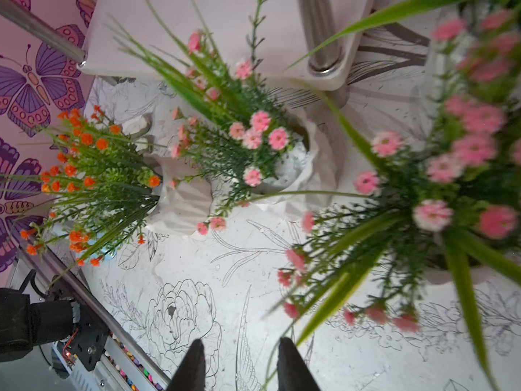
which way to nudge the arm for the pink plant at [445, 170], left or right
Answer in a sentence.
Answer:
To center on the pink plant at [445, 170], the arm must translate right.
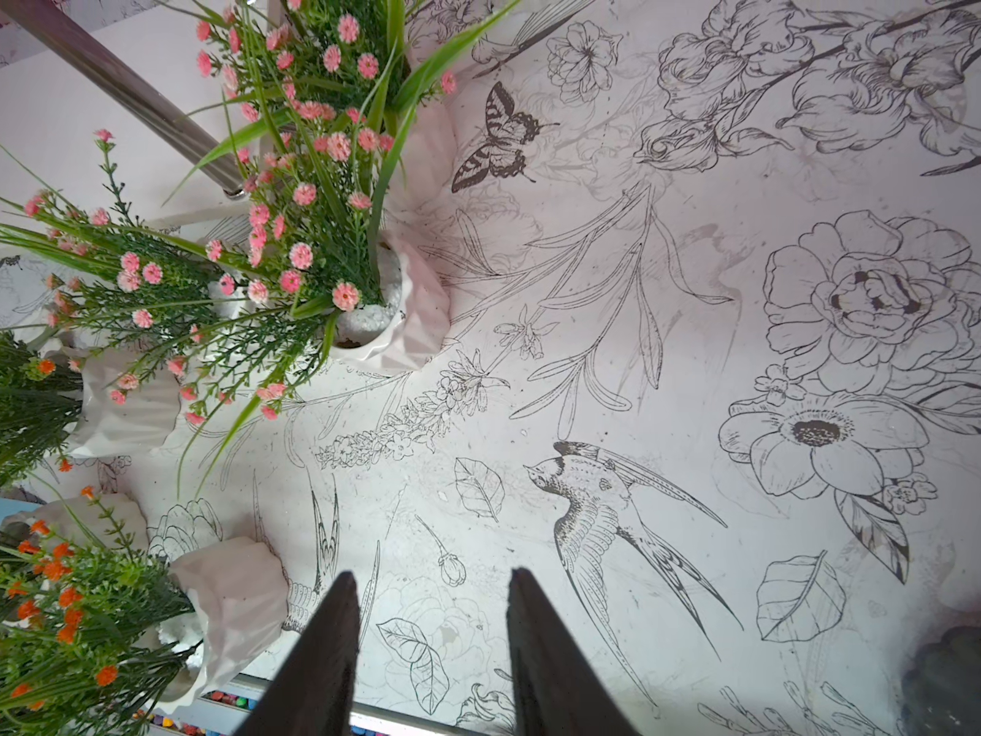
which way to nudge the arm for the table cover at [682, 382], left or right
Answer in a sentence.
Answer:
To center on the table cover at [682, 382], the arm must translate right.
